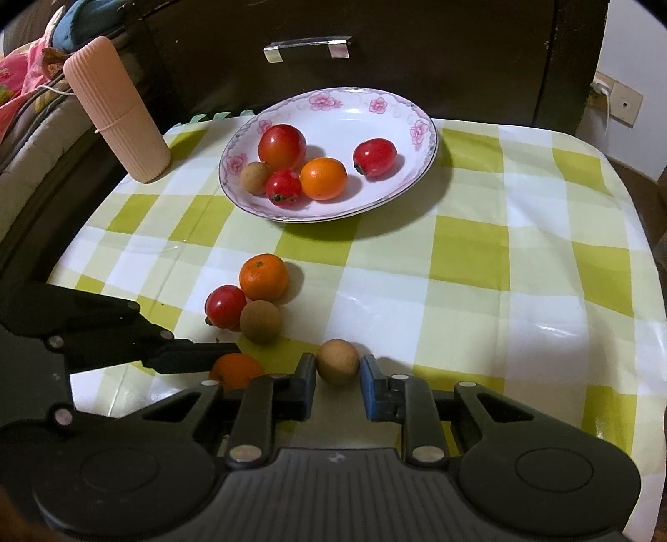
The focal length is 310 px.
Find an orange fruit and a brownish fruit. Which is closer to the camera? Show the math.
Orange fruit: pixel (323, 177), depth ≈ 21.7 cm
Brownish fruit: pixel (337, 358), depth ≈ 14.8 cm
Depths: 14.8 < 21.7
Closer to the camera: brownish fruit
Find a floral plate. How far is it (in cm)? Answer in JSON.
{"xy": [334, 119], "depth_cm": 28.4}
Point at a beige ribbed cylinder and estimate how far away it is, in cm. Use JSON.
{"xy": [107, 100], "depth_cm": 20.3}
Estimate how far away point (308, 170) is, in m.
0.220
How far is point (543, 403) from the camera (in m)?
0.144
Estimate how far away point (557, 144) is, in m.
0.223
